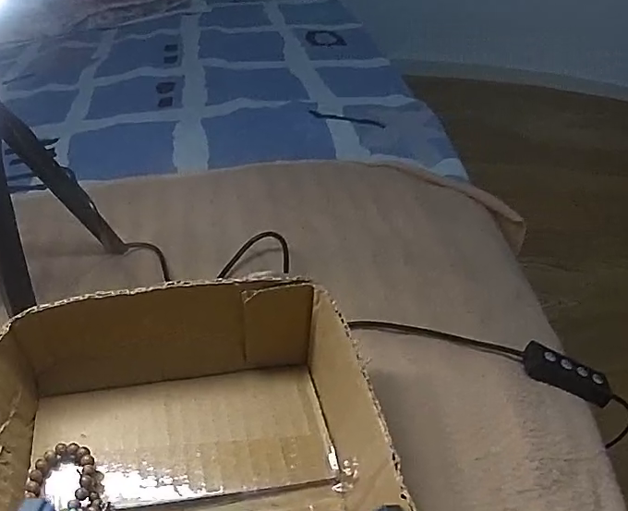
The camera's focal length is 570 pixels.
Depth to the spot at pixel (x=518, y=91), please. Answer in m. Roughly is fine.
Depth: 1.57 m.
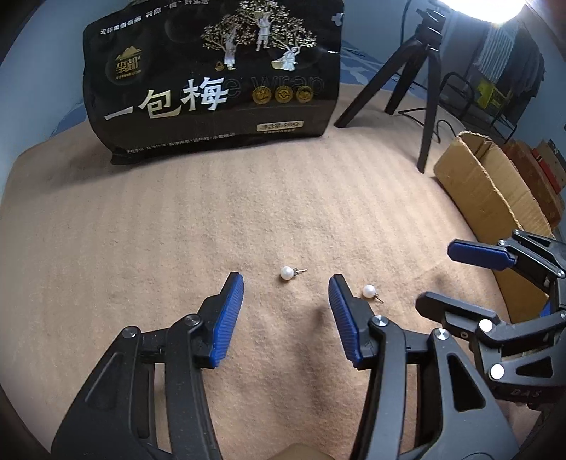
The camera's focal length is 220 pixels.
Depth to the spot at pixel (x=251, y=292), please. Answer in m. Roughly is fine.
Depth: 0.13 m.
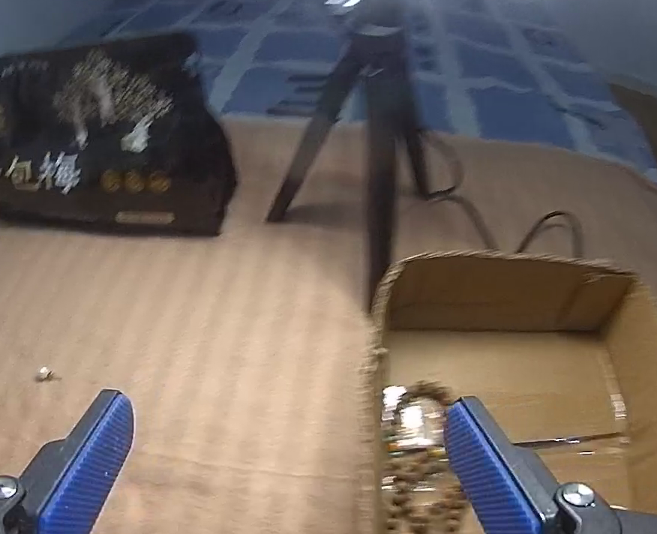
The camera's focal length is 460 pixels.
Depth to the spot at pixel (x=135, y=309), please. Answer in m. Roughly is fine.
Depth: 0.30 m.
